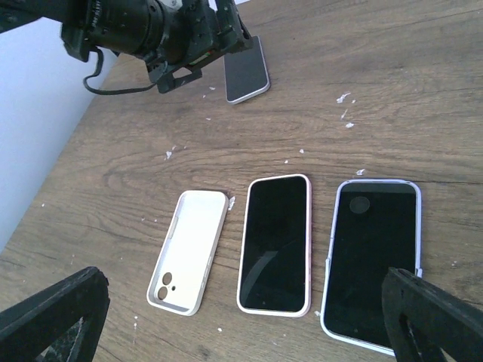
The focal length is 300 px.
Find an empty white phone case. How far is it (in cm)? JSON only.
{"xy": [189, 251], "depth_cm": 36.9}
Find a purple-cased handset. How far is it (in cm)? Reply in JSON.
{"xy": [371, 260], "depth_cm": 26.3}
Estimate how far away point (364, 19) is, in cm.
42.3
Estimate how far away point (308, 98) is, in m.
0.402
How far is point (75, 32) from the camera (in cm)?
24.1
